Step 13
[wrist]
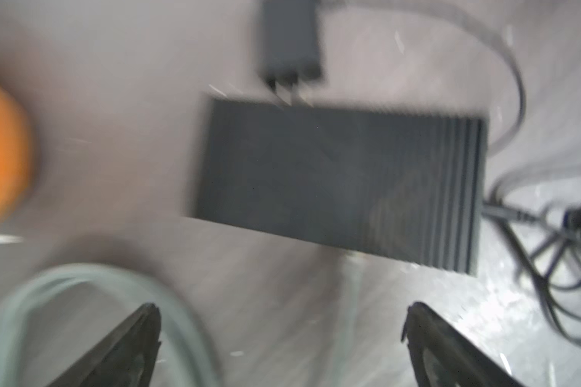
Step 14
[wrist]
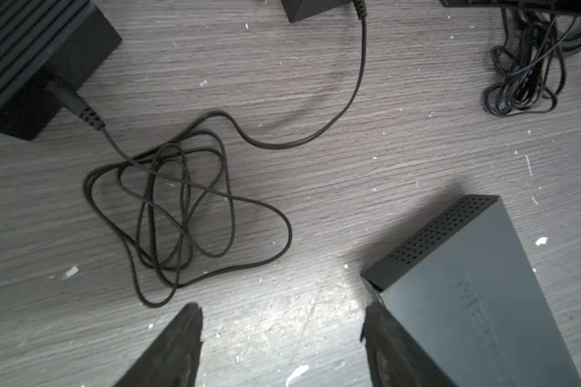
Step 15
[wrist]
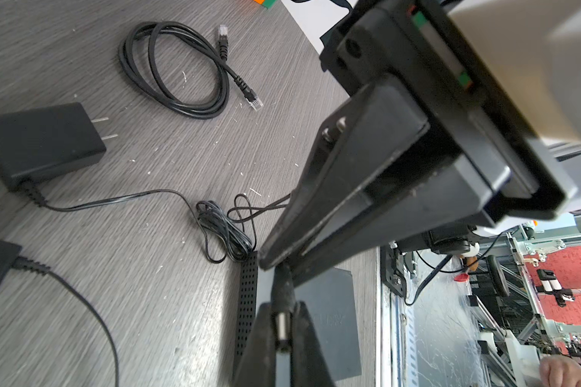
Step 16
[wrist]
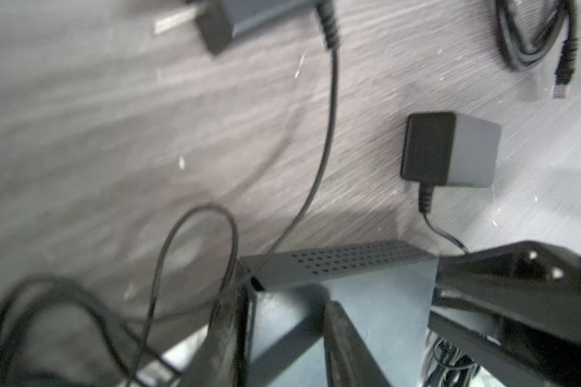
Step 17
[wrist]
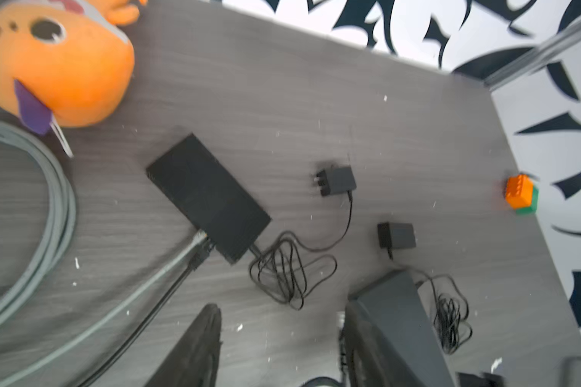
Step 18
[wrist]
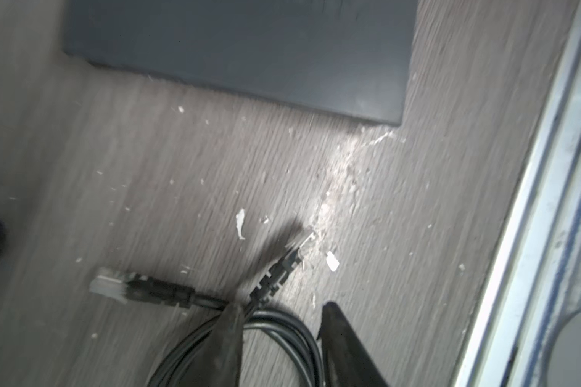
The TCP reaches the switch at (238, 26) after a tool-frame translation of 1.8 centimeters to the left, 9.1 centimeters up and 7.3 centimeters forward.
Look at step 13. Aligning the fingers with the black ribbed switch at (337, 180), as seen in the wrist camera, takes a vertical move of 2.8 centimeters up.
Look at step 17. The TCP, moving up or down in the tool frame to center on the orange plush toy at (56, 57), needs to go 7.3 centimeters up.
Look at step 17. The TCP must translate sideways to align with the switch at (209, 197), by 7.9 centimeters to the left.
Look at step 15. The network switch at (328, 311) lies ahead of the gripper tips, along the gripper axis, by 12.5 centimeters.
